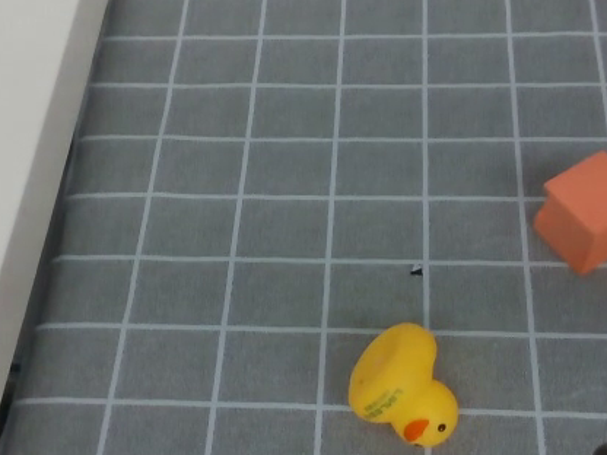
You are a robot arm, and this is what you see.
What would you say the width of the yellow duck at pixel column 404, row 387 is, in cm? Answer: The width of the yellow duck at pixel column 404, row 387 is 4.8 cm.
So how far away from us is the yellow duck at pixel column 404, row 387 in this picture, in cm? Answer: The camera is separated from the yellow duck at pixel column 404, row 387 by 36.7 cm.
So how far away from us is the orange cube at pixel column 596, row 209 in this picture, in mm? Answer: From the lens, the orange cube at pixel column 596, row 209 is about 412 mm away.
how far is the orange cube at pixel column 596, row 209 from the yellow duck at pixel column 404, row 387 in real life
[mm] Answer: The vector from the yellow duck at pixel column 404, row 387 to the orange cube at pixel column 596, row 209 has a length of 129 mm.
